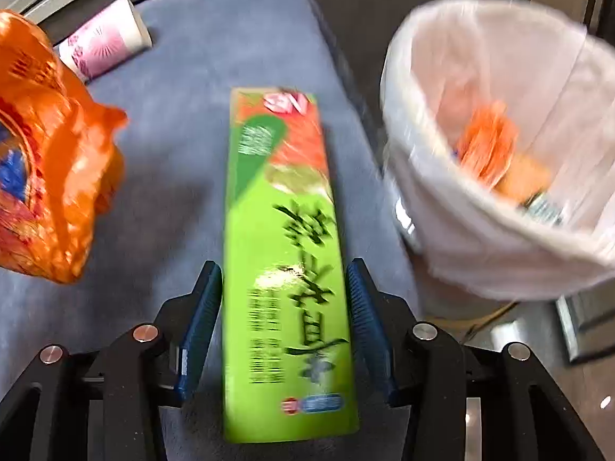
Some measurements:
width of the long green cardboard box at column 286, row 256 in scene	1.5 inches
